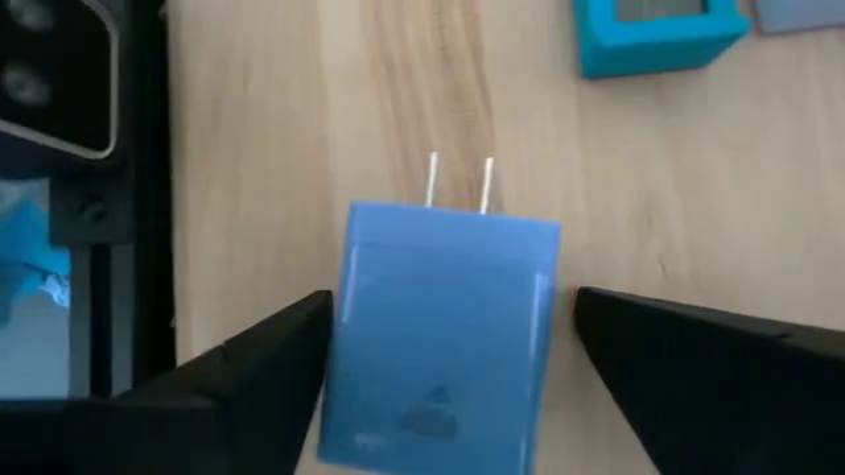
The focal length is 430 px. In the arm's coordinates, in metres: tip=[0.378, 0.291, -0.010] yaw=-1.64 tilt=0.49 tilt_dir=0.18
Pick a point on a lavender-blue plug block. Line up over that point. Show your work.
Lavender-blue plug block: at (446, 329)
Going straight down, the gripper lands at: (461, 307)
Offset right in the image ≈ -0.002 m
Offset up in the image ≈ -0.003 m
Image right, in the arm's axes = (cos(yaw), sin(yaw)) = (cos(-1.64), sin(-1.64)) = (-0.069, -0.998)
Image up, in the arm's axes = (-sin(yaw), cos(yaw)) = (0.998, -0.069)
Move = offset right × image right + offset up × image up = -0.002 × (-0.069, -0.998) + (-0.003) × (0.998, -0.069) = (-0.003, 0.002) m
New position = tip + move = (0.378, 0.291) + (-0.003, 0.002) = (0.375, 0.293) m
Distance to move = √((-0.003)² + 0.002²) = 0.004 m
Already lined up (within 0.02 m)? 0.004 < 0.02, so yes
